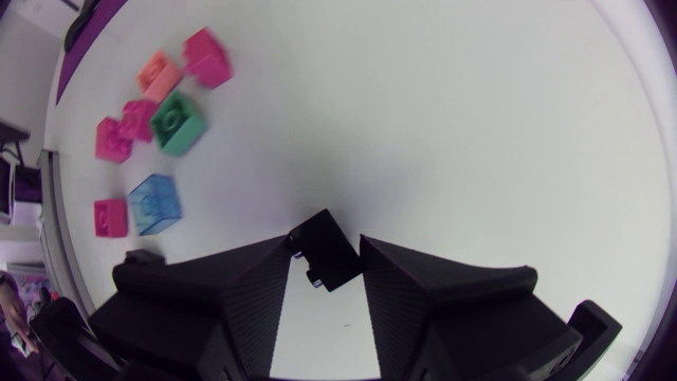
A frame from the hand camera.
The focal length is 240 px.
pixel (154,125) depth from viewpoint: 13.1 centimeters
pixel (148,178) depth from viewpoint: 12.3 centimeters
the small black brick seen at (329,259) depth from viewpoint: 9.8 centimeters
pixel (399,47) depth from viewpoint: 13.8 centimeters
